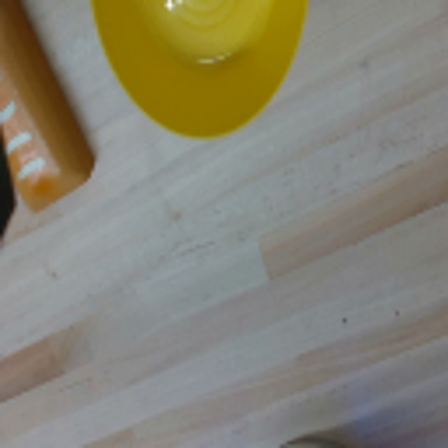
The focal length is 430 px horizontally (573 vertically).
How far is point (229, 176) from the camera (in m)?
0.318
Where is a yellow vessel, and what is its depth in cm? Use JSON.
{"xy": [197, 57], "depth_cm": 28.5}
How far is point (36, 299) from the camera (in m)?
0.367
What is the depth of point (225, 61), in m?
0.282
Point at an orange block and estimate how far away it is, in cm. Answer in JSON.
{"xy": [36, 120], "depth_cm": 28.7}
